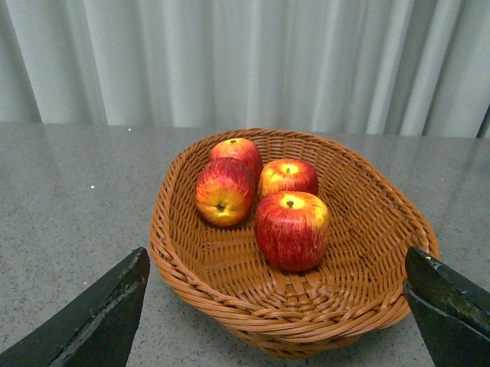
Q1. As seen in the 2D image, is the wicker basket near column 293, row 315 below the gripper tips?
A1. Yes.

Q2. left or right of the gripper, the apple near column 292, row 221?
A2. Right.

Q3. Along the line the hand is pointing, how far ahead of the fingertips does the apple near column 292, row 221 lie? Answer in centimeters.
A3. About 13.1 centimeters along the axis.

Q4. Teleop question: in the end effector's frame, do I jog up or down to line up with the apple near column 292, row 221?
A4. Shift down.

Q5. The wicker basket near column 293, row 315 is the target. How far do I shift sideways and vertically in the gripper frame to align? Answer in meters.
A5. Shift 0.020 meters right and 0.084 meters down.

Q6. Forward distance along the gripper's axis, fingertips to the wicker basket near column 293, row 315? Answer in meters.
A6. About 0.039 meters, forward only.

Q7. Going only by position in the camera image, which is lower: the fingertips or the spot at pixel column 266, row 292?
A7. The spot at pixel column 266, row 292 is lower in the camera image.

